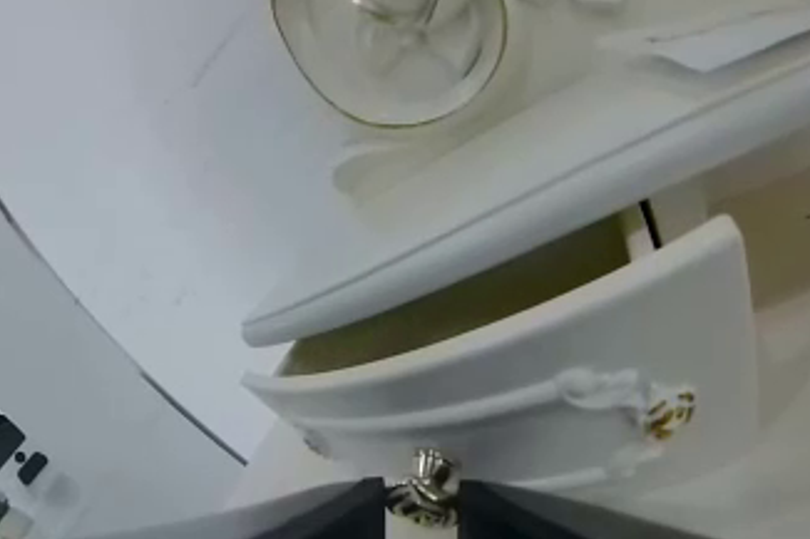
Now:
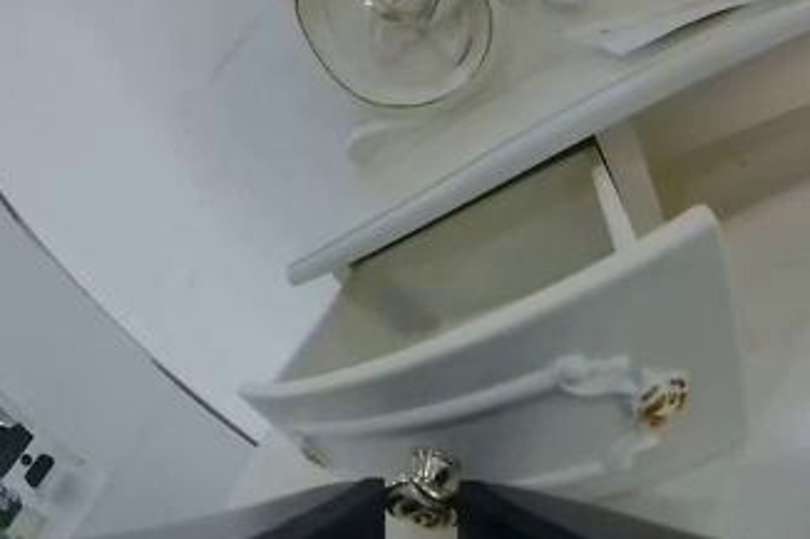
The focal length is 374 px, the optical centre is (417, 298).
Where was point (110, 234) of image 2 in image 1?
[98, 244]
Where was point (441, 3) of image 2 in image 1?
[442, 0]
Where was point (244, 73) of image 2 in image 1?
[226, 80]
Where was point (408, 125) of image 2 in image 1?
[403, 147]
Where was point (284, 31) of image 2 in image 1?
[268, 33]
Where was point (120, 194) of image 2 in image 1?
[106, 204]
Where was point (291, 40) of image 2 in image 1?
[276, 45]
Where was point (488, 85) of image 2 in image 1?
[499, 103]
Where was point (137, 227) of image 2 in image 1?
[124, 239]
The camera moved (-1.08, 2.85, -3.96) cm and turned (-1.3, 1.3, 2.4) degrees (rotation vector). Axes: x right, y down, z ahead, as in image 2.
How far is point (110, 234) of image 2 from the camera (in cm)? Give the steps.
Match in image 1: (98, 244)
Lens distortion: too large to triangulate
Estimated depth ≈ 48.0 cm
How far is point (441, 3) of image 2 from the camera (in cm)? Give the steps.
Match in image 1: (442, 0)
Lens distortion: too large to triangulate
Estimated depth ≈ 18.4 cm
